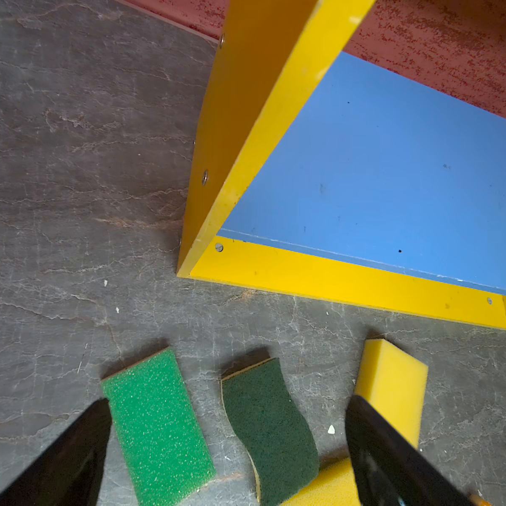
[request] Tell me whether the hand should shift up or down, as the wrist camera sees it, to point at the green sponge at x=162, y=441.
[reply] down
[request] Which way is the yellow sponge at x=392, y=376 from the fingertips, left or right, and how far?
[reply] 18.9 centimeters right
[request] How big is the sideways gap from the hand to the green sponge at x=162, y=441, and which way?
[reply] 5.8 centimeters left
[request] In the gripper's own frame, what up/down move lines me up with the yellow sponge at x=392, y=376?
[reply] 17.9 centimeters down
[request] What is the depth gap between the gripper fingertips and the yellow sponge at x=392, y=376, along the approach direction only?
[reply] about 16.7 centimeters
